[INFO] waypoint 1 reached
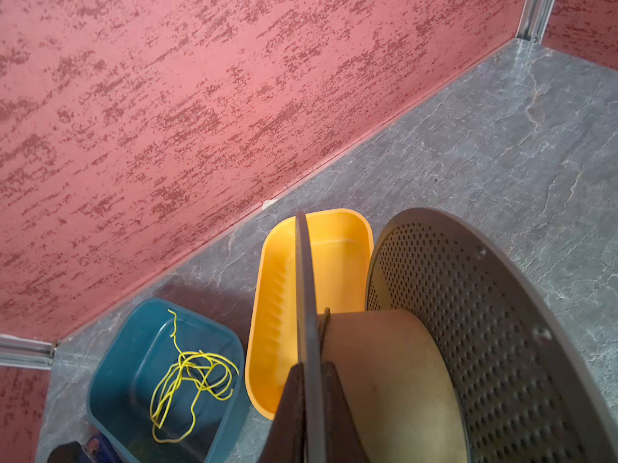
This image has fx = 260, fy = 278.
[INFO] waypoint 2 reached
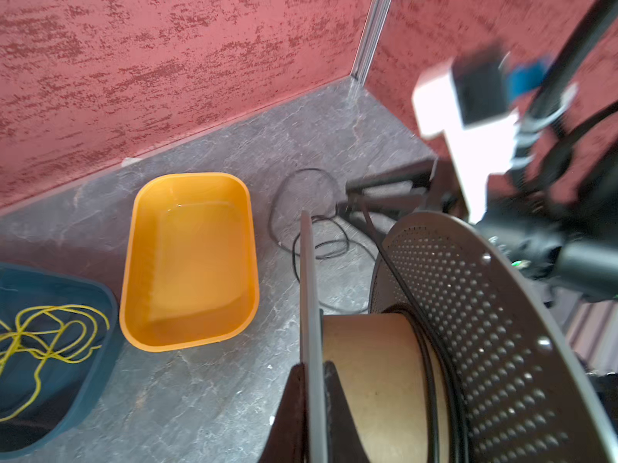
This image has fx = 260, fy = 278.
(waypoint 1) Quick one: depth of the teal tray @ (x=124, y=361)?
42.3 cm
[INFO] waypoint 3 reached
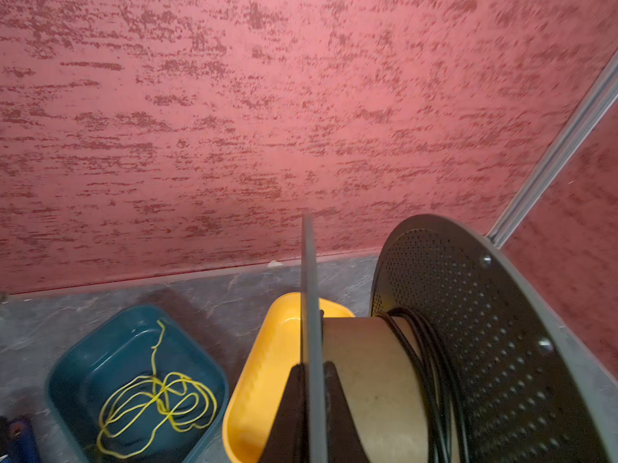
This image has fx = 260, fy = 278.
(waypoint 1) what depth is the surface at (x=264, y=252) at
39.0 cm
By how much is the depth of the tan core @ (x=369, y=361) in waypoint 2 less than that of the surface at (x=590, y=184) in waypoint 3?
41.7 cm
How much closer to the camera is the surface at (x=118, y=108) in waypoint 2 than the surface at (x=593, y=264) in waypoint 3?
10.9 cm
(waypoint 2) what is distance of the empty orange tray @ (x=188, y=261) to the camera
41.9 cm
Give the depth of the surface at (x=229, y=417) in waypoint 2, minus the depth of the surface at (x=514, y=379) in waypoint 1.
25.9 cm
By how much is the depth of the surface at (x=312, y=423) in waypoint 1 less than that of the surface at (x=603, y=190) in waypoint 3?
44.7 cm
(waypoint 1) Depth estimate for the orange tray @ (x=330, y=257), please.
41.7 cm
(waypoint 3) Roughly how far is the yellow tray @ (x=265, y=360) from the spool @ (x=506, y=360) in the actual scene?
43.1 cm
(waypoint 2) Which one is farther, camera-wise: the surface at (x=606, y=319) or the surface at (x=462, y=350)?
The surface at (x=606, y=319)
